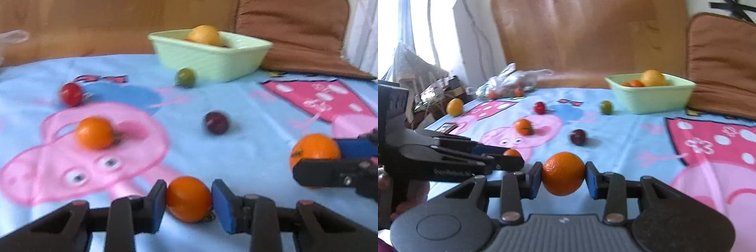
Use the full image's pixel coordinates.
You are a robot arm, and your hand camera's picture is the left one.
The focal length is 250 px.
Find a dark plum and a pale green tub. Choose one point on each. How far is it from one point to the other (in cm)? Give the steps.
Dark plum: at (216, 123), depth ≈ 23.7 cm
Pale green tub: at (210, 59), depth ≈ 33.6 cm
Gap in the image plane ≈ 9.1 cm
Depth gap = 33.6 - 23.7 = 9.9 cm
Total distance = sqrt(gap in the image plane^2 + depth gap^2) = sqrt(9.1^2 + 9.9^2) = 13.4 cm
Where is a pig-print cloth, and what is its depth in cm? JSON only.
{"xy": [20, 132], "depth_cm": 21.4}
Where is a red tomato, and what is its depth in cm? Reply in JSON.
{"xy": [72, 94], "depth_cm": 25.8}
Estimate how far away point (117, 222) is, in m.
0.082
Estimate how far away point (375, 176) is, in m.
0.111
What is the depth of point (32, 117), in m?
0.239
